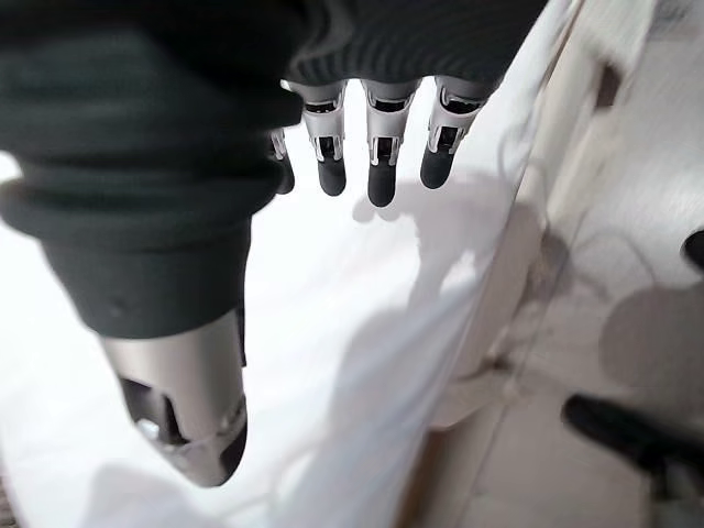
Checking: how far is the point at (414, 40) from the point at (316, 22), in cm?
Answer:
2.0
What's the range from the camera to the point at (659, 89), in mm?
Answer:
554
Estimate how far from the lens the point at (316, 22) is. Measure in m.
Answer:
0.064
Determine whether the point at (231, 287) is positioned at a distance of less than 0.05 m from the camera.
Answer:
nope
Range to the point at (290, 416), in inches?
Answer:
12.5
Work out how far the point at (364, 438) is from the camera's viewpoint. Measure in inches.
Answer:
12.3
